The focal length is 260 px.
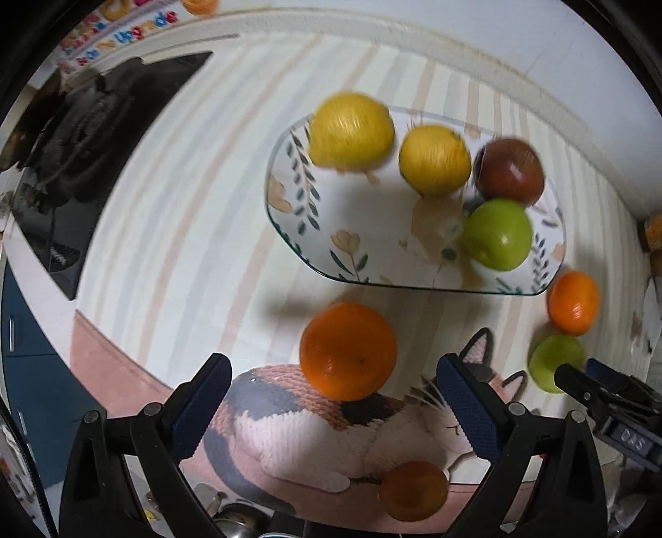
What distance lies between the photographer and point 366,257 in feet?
0.599

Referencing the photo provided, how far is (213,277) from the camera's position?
0.194m

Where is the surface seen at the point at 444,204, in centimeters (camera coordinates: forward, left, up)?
(19.3, -9.4, 6.5)

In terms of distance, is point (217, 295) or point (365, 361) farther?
point (217, 295)

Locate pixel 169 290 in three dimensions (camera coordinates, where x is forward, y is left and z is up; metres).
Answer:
(0.192, 0.145, -0.008)

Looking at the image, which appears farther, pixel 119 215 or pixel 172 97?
pixel 172 97

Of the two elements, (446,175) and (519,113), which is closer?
(446,175)

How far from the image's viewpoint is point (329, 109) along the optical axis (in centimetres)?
14.3

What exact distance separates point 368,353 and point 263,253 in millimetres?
113

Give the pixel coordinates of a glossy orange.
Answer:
[348,350]

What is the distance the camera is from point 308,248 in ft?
0.565

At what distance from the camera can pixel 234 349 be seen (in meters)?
0.186

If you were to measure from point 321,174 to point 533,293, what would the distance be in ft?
0.668

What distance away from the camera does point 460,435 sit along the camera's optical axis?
0.175 metres

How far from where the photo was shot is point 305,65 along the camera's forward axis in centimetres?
22.5

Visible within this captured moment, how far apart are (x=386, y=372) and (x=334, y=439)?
0.276 feet

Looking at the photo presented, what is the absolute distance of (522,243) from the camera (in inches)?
5.61

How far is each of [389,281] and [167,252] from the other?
19.4 cm
